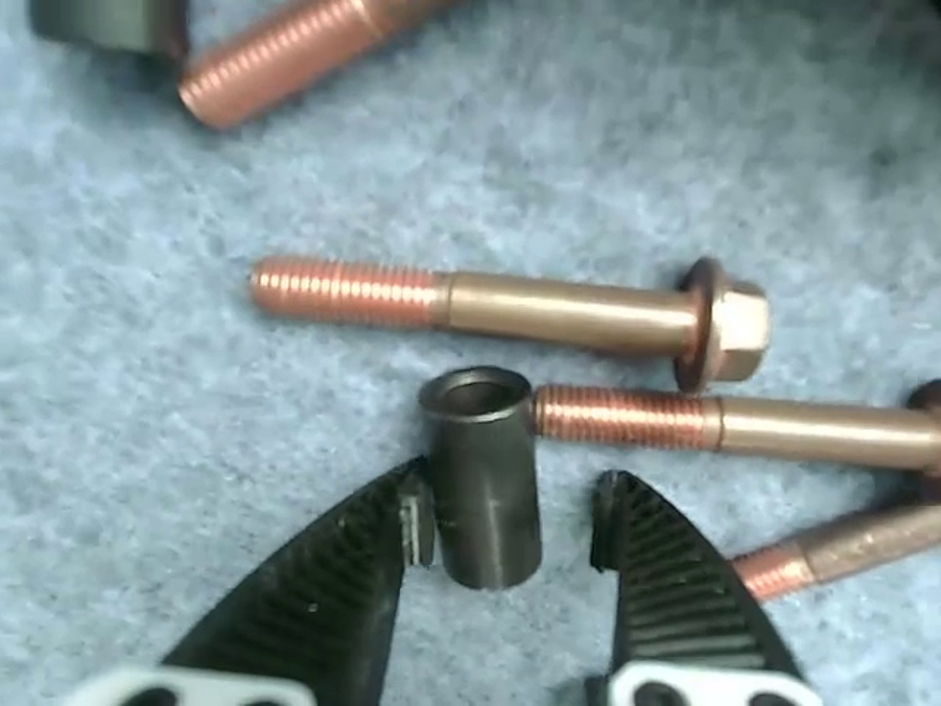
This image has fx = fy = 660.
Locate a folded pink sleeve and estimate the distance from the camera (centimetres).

I'd need a view that shows the folded pink sleeve, and this one doesn't.

Point to a black sleeve, then give the depth in centimetres.

(482,493), 9.9 cm

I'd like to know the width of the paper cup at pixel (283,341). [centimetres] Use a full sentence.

I can't find the paper cup in this picture.

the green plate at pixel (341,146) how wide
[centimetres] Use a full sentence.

No green plate in view, so I can't say.

